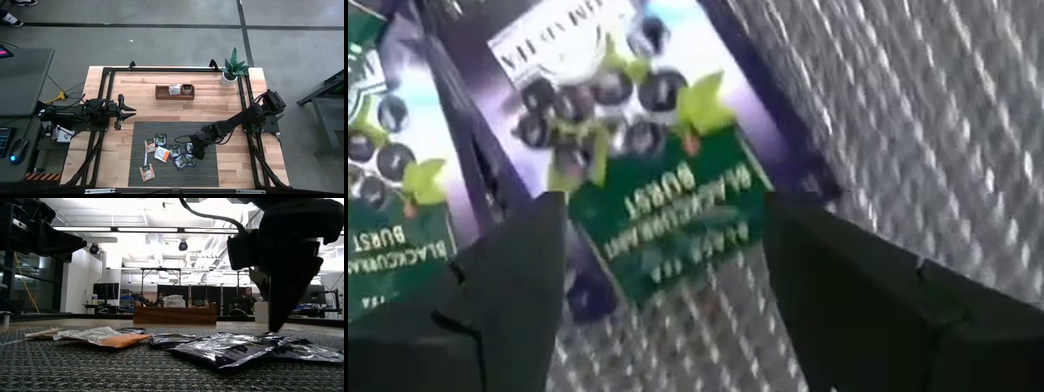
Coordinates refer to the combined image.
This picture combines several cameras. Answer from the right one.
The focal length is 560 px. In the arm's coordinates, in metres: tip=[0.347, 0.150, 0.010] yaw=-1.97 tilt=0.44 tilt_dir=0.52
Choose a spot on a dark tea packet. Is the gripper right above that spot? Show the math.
Dark tea packet: at (636, 157)
Where the gripper would land: (695, 191)
Error right in the picture ≈ -0.014 m
Error up in the picture ≈ 0.007 m
Picture right, in the arm's axes = (cos(yaw), sin(yaw)) = (cos(-1.97), sin(-1.97)) = (-0.389, -0.921)
Picture up, in the arm's axes = (-sin(yaw), cos(yaw)) = (0.921, -0.389)
Move = error right * picture right + error up * picture up = -0.014 * (-0.389, -0.921) + 0.007 * (0.921, -0.389) = (0.012, 0.010) m
Goal = tip + move = (0.347, 0.150) + (0.012, 0.010) = (0.359, 0.160) m
Distance to move = sqrt(0.012^2 + 0.010^2) = 0.016 m
Lined up (within 0.02 m)? 0.016 < 0.02, so yes
